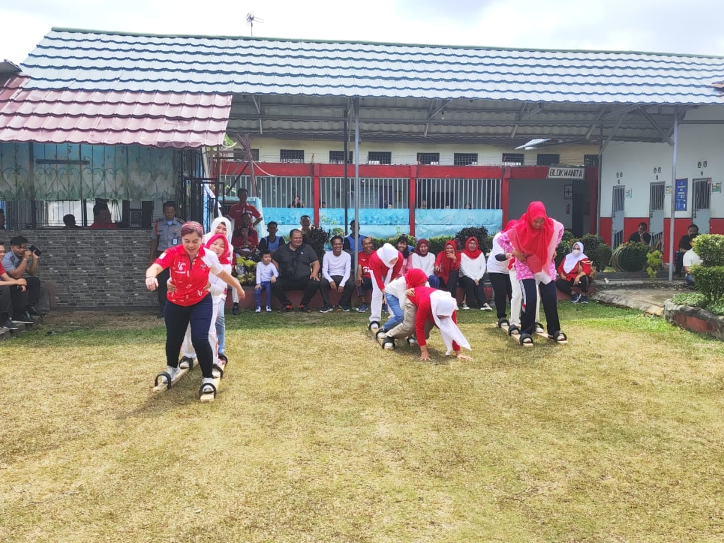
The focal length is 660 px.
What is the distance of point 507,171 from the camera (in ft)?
66.8

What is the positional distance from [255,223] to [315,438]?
7.76 metres

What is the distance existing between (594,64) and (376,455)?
1045 cm

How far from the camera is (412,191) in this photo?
66.0 ft

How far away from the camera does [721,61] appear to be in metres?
12.9

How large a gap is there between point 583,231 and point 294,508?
62.6 ft

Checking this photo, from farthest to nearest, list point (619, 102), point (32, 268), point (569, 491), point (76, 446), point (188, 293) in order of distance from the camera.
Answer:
point (619, 102) → point (32, 268) → point (188, 293) → point (76, 446) → point (569, 491)

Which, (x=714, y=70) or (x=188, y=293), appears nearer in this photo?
(x=188, y=293)

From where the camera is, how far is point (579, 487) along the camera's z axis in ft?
11.7

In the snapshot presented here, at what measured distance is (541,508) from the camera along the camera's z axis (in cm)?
333

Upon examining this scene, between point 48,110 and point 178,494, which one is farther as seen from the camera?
point 48,110

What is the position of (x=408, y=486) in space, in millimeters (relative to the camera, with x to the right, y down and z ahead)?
(256, 1178, 3609)

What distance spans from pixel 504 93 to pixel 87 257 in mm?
6901

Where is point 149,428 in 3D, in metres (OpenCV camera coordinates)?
(-1.47, 1.09, 4.66)

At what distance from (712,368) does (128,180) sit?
8.01 meters

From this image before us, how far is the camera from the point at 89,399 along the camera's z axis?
5410 mm

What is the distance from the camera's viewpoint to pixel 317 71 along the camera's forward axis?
1097 centimetres

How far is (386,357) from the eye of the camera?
22.5ft

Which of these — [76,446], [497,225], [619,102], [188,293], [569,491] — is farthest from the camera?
[497,225]

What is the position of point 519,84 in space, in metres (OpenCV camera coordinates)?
(2.65, -3.13, 10.96)

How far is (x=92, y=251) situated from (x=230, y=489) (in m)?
7.38

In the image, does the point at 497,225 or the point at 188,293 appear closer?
the point at 188,293

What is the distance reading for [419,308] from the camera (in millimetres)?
6794
